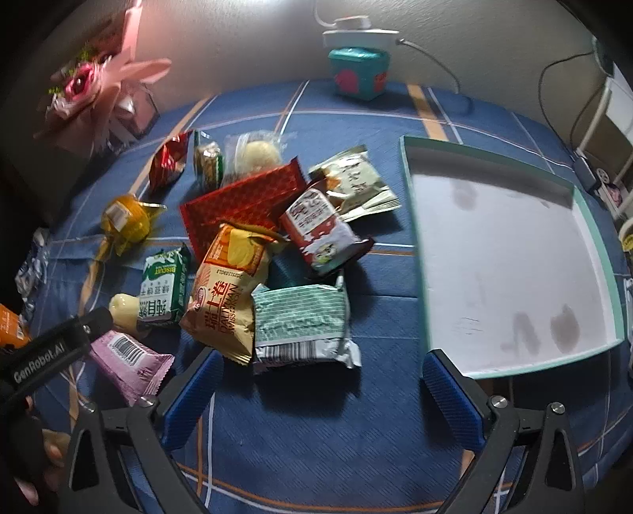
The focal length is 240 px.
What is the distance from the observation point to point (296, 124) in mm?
281

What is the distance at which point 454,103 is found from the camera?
0.994 feet

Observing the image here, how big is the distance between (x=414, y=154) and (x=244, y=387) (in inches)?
10.71

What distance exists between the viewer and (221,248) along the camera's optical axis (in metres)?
0.170

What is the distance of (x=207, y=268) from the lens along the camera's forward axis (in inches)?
6.44

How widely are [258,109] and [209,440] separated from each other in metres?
0.435

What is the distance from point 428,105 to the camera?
295 millimetres

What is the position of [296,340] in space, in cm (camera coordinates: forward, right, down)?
(14.6, -1.5, 3.8)

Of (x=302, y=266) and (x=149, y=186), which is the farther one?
(x=149, y=186)

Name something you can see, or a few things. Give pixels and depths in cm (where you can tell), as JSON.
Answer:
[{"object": "white power strip", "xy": [356, 33]}, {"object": "orange Swiss-roll bag", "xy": [229, 292], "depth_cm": 15.3}, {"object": "teal box", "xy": [358, 71], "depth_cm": 25.7}, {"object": "pink bouquet", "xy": [99, 91]}, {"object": "mint-green packet", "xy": [300, 328], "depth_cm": 14.9}]

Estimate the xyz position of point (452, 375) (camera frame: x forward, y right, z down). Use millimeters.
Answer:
(81, 52, 38)

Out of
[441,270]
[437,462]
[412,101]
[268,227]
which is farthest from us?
[412,101]

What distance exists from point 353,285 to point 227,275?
0.093m

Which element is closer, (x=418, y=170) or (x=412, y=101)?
(x=418, y=170)

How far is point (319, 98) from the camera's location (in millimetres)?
316

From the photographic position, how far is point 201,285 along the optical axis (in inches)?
6.21

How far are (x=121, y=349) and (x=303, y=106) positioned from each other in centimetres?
38.3

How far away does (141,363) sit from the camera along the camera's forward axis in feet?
0.475
